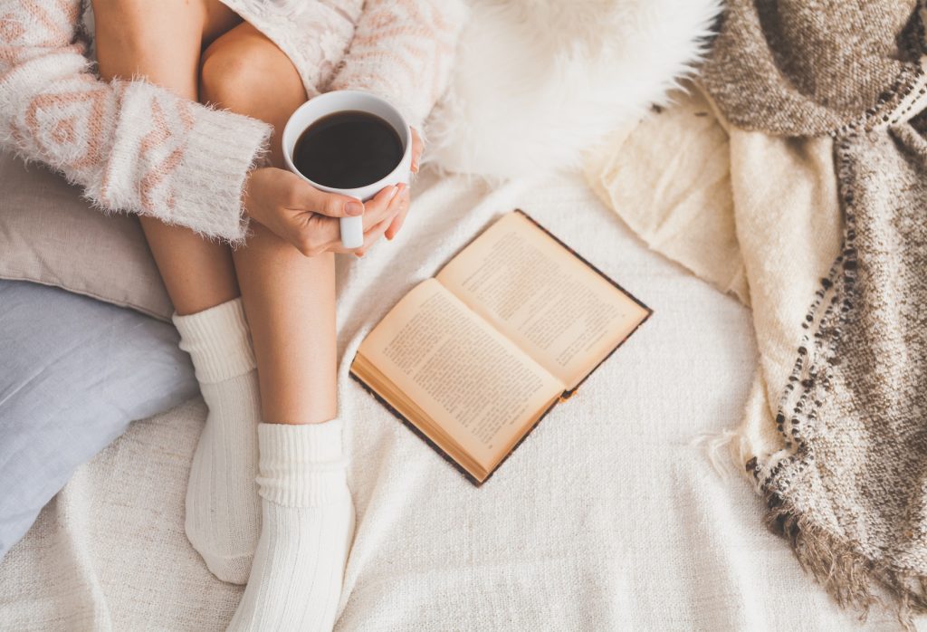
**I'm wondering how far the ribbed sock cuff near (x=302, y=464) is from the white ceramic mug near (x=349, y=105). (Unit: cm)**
Looks like 32.2 centimetres.

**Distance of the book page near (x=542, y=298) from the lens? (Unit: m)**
I'd estimate 0.959 metres.

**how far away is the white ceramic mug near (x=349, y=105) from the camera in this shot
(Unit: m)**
Looks like 0.773 metres.

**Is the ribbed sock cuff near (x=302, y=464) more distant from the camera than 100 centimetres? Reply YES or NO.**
NO

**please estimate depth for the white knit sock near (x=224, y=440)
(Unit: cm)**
It's about 87.8 centimetres away.

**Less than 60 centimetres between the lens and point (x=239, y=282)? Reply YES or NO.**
NO

